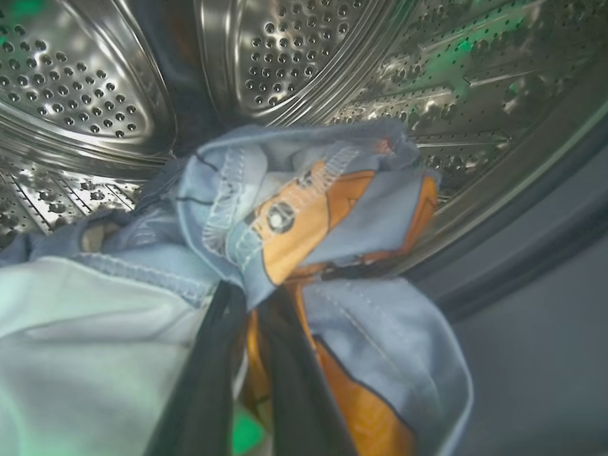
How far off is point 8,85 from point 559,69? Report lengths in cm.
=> 46.2 centimeters
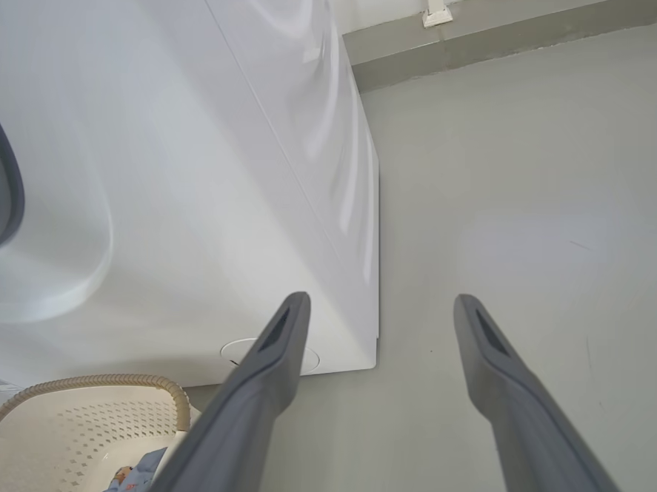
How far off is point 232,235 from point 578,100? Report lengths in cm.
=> 67.9 centimeters
